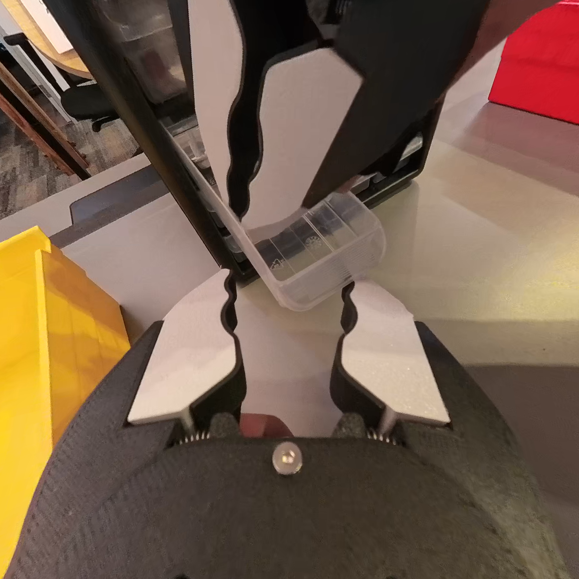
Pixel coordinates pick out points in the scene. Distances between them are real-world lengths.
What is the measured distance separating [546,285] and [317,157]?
248mm

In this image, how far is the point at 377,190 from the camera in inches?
10.90

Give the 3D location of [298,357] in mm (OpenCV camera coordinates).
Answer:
(7, 58, 208)

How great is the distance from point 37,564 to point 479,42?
14.3 cm

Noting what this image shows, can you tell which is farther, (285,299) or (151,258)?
(151,258)

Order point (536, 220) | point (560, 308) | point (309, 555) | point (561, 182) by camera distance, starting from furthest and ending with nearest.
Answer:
point (561, 182) > point (536, 220) > point (560, 308) > point (309, 555)

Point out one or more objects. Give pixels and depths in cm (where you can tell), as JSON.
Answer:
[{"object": "red box", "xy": [542, 62], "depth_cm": 29.7}, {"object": "clear plastic drawer", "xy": [329, 266]}, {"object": "yellow bin", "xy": [47, 313], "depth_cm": 14.9}, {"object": "black cabinet", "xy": [141, 109], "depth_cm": 12.3}]

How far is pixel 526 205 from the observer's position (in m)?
0.252

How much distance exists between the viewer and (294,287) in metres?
0.101

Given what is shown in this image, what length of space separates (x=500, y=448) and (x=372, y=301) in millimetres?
56

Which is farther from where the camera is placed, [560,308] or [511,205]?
[511,205]

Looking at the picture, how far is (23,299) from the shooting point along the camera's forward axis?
221 mm

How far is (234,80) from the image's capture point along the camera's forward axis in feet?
0.260

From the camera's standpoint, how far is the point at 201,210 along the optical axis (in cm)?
17.7

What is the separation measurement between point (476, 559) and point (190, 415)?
0.195 ft

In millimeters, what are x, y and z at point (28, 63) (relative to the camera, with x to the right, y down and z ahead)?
(-2440, -2110, 2271)

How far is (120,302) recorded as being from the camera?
0.276 m

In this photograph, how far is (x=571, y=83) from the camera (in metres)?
0.287
